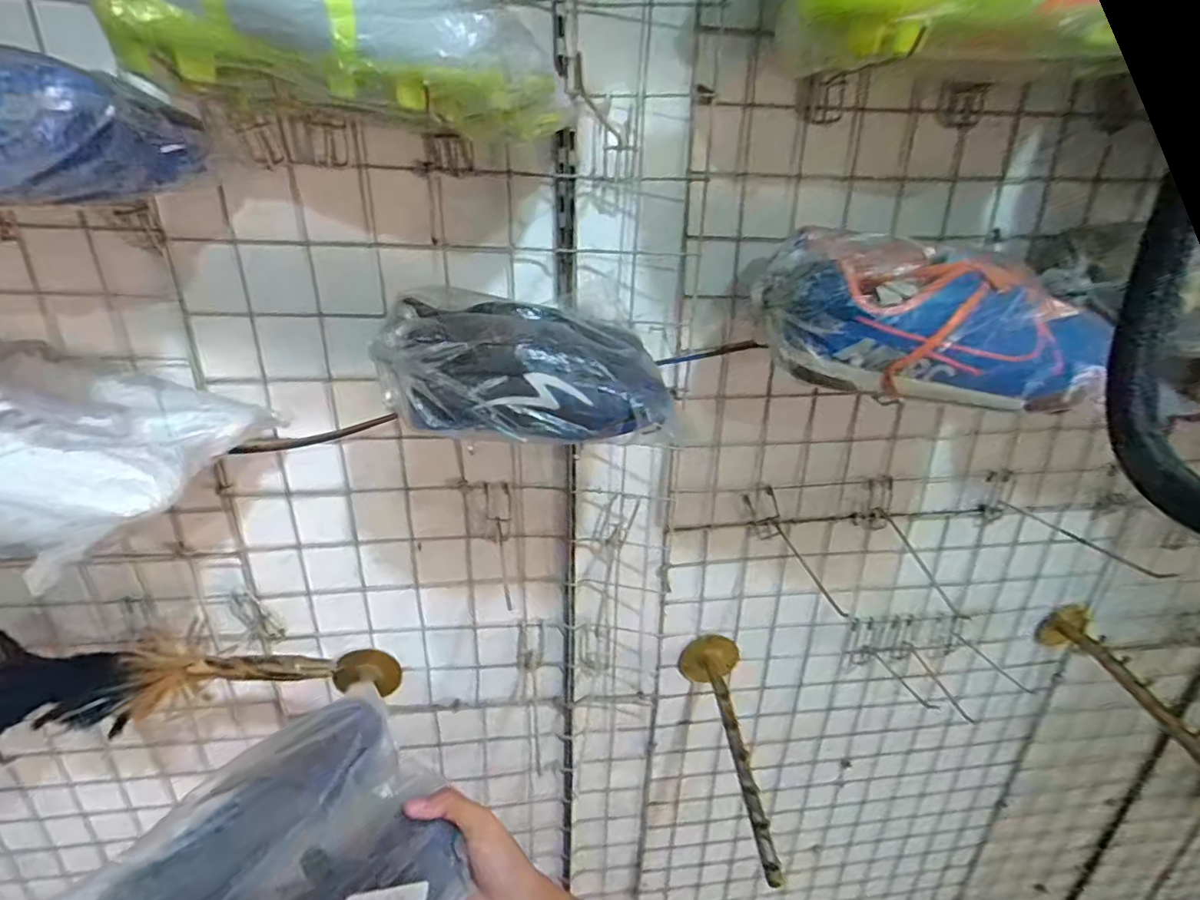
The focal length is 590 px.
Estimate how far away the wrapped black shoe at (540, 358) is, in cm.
43.9
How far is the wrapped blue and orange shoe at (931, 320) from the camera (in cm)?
41.4
